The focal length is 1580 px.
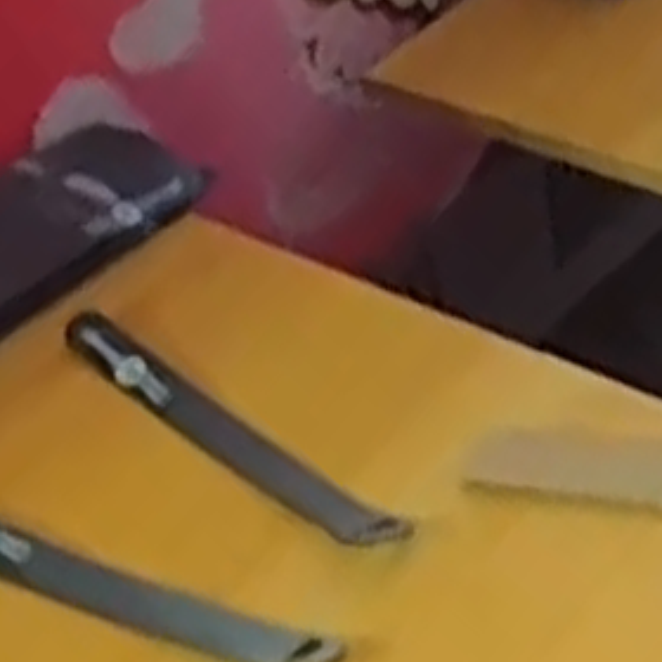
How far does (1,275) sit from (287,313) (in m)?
0.125

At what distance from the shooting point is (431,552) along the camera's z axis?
0.551 metres

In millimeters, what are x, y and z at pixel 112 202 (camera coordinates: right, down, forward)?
(-99, -59, 733)

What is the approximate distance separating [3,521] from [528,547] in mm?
198

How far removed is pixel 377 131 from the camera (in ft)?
3.645

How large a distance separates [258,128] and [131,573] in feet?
1.330

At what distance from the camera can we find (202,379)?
0.655 metres

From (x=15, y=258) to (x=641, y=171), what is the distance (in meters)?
0.317

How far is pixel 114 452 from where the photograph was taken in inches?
24.77

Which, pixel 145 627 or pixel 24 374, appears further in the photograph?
pixel 24 374

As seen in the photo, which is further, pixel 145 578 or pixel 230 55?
pixel 230 55

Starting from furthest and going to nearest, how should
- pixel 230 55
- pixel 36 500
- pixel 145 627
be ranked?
1. pixel 230 55
2. pixel 36 500
3. pixel 145 627

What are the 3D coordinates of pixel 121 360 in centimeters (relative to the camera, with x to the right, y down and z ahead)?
(-8.5, 1.2, 66.3)

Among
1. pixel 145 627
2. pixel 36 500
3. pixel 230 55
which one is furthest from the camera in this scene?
pixel 230 55

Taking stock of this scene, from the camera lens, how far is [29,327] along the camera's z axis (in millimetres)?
684

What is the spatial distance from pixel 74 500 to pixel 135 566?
4.8 centimetres

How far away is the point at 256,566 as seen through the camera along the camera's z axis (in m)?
0.562

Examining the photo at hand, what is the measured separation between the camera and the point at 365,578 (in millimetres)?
544

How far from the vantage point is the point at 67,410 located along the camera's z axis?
64.9 centimetres

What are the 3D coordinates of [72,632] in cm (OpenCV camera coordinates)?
(-8.7, 10.1, 55.5)

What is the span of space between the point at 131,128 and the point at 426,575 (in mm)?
319

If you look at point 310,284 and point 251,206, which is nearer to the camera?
point 310,284

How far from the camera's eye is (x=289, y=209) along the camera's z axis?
966mm
